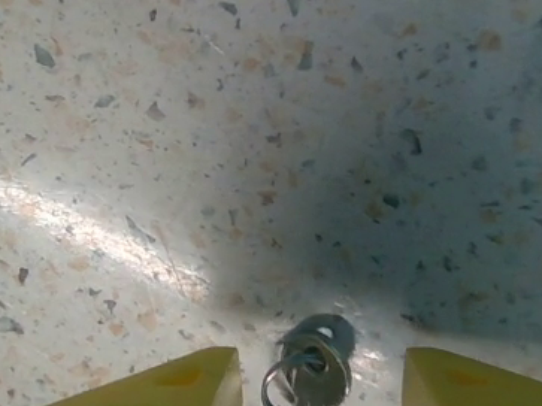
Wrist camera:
Looking at this photo, what's the depth of the key at pixel (308, 390)? about 10.8 cm
Looking at this photo, what's the depth of the spot at pixel (515, 294)? about 9.8 cm
Looking at this photo, what's the depth of the spot at pixel (211, 45)? about 9.4 cm
Looking at this photo, what's the depth of the spot at pixel (102, 327)? about 11.6 cm
Looking at this photo, what's the depth of the spot at pixel (187, 267)? about 10.8 cm
Looking at this photo, what's the depth of the spot at pixel (382, 88)? about 9.1 cm
